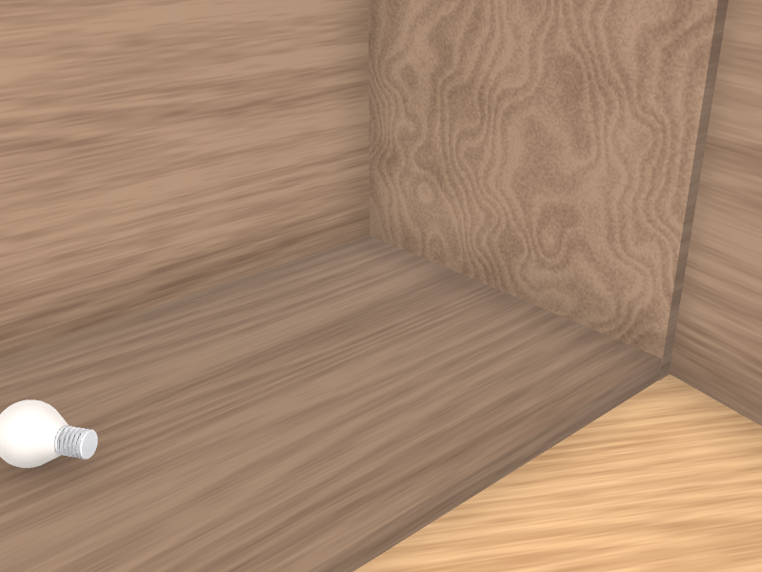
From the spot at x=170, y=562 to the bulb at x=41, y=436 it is 92 millimetres.
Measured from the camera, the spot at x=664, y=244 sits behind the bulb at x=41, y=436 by 85 millimetres.
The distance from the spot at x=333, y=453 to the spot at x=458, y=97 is 259 millimetres.
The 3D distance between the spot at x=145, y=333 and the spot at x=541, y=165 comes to 261 millimetres.
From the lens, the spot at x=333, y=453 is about 422 millimetres away.
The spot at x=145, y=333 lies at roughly 534 millimetres from the camera.
